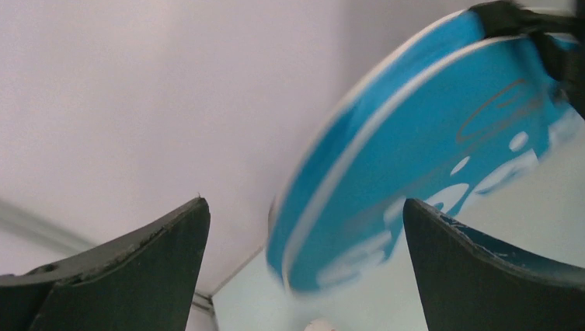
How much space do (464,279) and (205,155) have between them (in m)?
0.608

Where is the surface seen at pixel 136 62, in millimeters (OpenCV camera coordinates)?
(-252, -167, 551)

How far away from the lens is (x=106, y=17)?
0.513 m

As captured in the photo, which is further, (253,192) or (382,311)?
(253,192)

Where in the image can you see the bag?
(428, 133)

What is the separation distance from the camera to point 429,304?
11.3 cm

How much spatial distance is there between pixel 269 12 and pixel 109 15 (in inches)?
9.86

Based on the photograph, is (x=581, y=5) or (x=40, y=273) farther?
(x=581, y=5)

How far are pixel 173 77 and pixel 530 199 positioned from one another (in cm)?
59.4

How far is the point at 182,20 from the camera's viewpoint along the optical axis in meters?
0.547

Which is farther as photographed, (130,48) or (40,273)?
(130,48)

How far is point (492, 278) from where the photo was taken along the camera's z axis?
74 millimetres

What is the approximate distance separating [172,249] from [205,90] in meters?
0.529

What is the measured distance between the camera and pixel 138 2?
51.8 cm

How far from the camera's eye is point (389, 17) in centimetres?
66.3

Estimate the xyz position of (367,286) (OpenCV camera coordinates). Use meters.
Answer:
(0.126, 0.202, 0.551)

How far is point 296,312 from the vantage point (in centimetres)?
61.0

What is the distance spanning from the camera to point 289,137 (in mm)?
703
